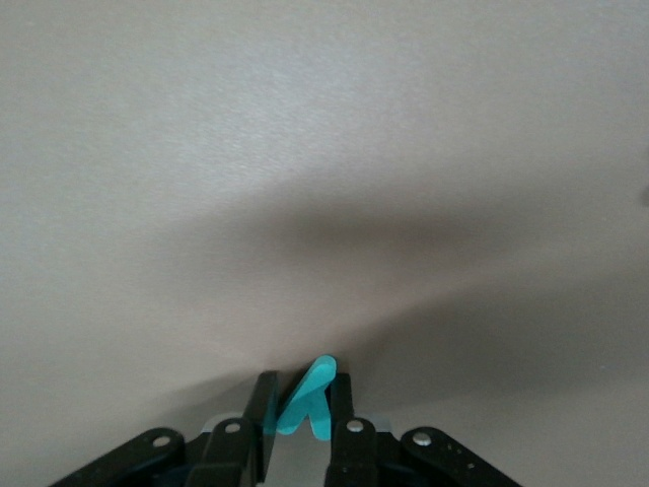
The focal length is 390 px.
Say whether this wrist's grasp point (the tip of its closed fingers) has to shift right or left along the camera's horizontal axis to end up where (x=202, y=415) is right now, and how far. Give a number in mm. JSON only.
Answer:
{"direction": "left", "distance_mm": 40}

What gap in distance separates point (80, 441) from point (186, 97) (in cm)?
14.5

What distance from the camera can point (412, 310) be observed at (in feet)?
0.490

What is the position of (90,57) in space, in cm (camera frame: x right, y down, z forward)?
(-8.2, -6.6, 13.4)

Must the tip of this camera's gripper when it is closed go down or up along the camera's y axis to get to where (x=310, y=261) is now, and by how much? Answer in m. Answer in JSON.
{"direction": "up", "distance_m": 0.057}

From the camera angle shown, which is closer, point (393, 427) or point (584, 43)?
point (584, 43)

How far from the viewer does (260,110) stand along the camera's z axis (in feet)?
0.449

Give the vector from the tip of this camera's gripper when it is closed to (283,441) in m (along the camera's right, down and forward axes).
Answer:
(-0.008, 0.017, -0.005)

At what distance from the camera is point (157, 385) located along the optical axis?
15.6 cm

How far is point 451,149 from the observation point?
5.46 inches

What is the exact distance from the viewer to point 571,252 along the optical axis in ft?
0.475

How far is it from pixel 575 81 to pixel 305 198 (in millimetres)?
102

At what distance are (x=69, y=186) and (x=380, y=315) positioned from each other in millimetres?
125

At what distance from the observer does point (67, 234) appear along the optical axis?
14.6 centimetres

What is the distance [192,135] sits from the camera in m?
0.139

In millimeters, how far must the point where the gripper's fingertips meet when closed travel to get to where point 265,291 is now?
50

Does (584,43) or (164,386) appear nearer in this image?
(584,43)

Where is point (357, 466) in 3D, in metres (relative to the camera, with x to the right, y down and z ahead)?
(0.007, 0.051, 0.092)

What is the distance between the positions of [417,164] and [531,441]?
4.79 inches

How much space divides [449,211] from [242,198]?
0.075 metres

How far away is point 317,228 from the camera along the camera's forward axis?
0.144 meters

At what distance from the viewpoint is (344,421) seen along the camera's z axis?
0.393ft

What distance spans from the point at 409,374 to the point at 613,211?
9.7 centimetres

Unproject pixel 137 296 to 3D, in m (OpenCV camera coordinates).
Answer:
(-0.073, 0.019, 0.150)

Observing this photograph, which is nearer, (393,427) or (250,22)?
(250,22)
